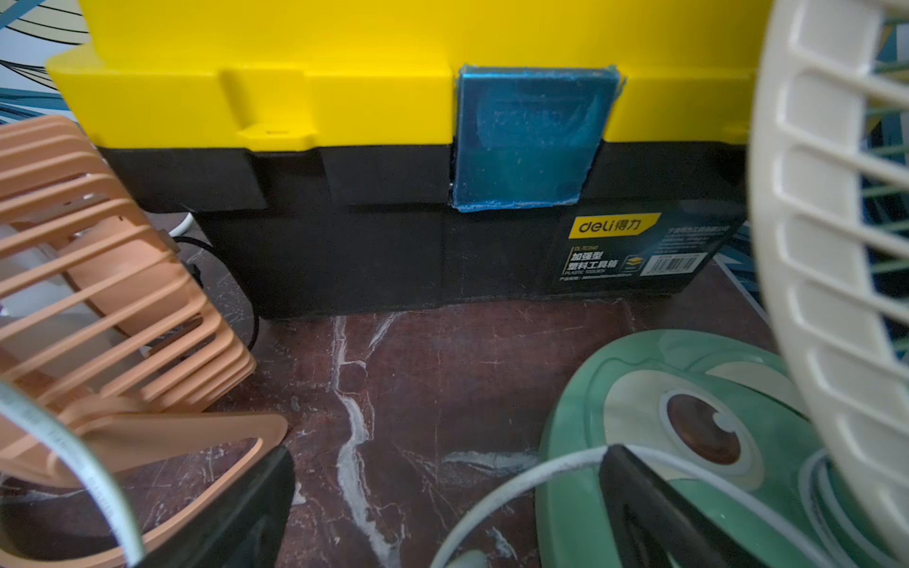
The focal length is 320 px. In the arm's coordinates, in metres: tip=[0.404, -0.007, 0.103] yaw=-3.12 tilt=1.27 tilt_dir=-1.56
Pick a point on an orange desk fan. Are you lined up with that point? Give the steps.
Orange desk fan: pixel (121, 350)
Where the gripper would land if it went straight down: (441, 531)
Error right in the image: about -0.107 m
Error up in the image: about 0.026 m
Image right, in the arm's axes = (cos(yaw), sin(yaw)) = (cos(-3.12), sin(-3.12)) = (-1.000, -0.022)
Image up, in the arm's axes = (-sin(yaw), cos(yaw)) = (0.022, -1.000)
Move = error right * image right + error up * image up = -0.107 * (-1.000, -0.022) + 0.026 * (0.022, -1.000) = (0.108, -0.024) m
New position = tip + move = (0.404, -0.007) + (0.108, -0.024) = (0.512, -0.031) m
Length of the move = sqrt(0.108^2 + (-0.024)^2) = 0.111 m
Lined up (within 0.02 m)? 0.111 >= 0.02, so no
